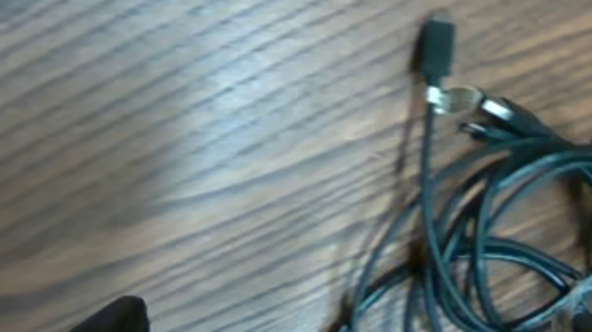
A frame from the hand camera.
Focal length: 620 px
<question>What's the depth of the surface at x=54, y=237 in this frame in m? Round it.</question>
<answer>about 0.22 m</answer>
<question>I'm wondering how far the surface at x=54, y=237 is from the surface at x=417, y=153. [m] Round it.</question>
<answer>about 0.13 m</answer>
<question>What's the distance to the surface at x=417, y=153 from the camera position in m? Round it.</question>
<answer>about 0.24 m</answer>
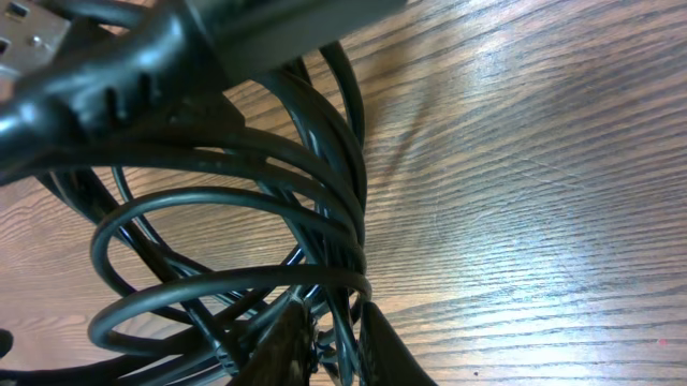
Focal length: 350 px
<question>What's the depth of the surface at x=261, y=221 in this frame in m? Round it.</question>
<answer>about 0.24 m</answer>
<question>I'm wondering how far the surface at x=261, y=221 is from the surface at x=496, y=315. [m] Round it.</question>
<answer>about 0.15 m</answer>
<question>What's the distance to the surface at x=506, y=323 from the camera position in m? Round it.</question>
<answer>about 0.18 m</answer>
